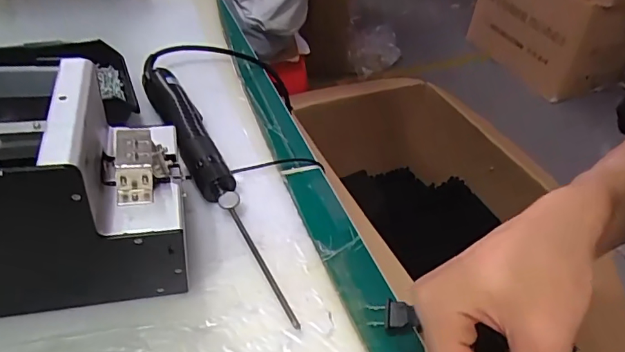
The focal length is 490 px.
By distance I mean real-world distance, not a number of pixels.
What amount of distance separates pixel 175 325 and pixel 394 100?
996 millimetres

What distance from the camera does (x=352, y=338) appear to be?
37.5 cm

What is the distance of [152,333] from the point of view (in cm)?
36.5

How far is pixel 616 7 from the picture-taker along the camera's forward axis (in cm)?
175.3

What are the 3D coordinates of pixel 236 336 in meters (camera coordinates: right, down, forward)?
(-0.057, 0.120, 0.370)

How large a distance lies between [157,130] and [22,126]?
11.6cm

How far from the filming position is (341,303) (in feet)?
1.307

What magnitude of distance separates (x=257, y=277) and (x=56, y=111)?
19.6cm

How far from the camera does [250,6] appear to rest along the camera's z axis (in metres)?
1.186

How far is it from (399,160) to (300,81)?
0.364 m

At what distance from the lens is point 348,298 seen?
41.5 cm

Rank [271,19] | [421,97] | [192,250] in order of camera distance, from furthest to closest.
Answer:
[421,97]
[271,19]
[192,250]

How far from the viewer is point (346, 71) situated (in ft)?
7.098

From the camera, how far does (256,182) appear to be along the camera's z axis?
1.624 ft

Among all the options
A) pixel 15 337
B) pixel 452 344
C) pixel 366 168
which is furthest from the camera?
pixel 366 168

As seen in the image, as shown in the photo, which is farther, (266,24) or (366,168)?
(366,168)

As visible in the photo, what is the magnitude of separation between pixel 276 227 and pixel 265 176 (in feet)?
0.202

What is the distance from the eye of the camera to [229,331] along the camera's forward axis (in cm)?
37.3

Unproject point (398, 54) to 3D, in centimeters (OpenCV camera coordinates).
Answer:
(37.9, -53.5, 217.9)

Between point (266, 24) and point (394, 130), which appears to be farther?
point (394, 130)

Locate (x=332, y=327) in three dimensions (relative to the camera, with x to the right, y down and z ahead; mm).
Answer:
(15, 117, 383)

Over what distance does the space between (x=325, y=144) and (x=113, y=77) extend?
32.99 inches

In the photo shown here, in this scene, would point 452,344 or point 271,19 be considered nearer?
point 452,344
